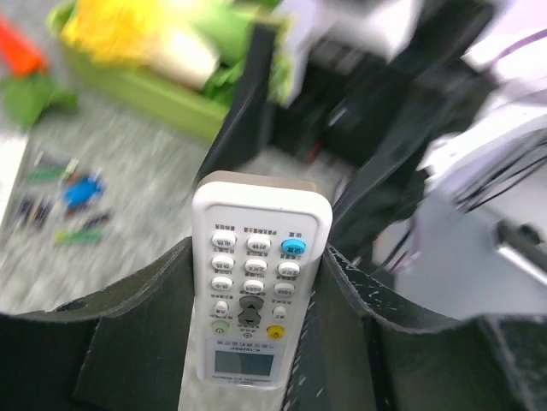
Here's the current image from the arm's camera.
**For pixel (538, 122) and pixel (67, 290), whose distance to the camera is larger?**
pixel (538, 122)

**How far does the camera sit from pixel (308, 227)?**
approximately 4.7 inches

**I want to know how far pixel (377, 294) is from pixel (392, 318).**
approximately 0.7 inches

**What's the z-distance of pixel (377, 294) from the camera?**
approximately 3.4 inches

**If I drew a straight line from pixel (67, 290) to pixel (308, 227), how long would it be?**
approximately 11.7 inches

